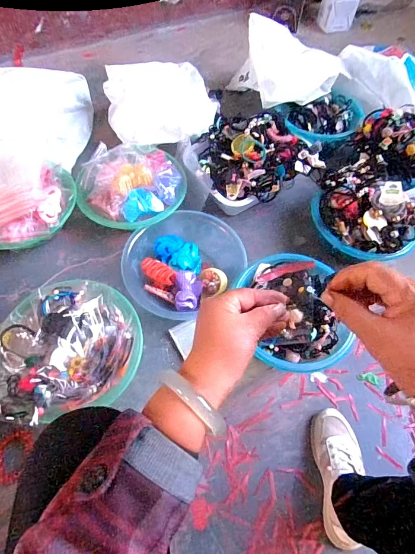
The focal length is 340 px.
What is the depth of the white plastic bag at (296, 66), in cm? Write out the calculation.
Edge pixels: (249, 60), (340, 60)
Actual size ≈ 24.3 cm
Apparent size = 340 - 249 = 91 px
Depth = focal length * actual size / apparent size = 340 * 24.3 / 91 = 90.8 cm
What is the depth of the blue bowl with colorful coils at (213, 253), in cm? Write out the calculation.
Edge pixels: (135, 302), (224, 222)
Actual size ≈ 24.8 cm
Apparent size = sqrt((224 - 135)^2 + (302 - 222)^2) = 120 px
Depth = focal length * actual size / apparent size = 340 * 24.8 / 120 = 70.3 cm
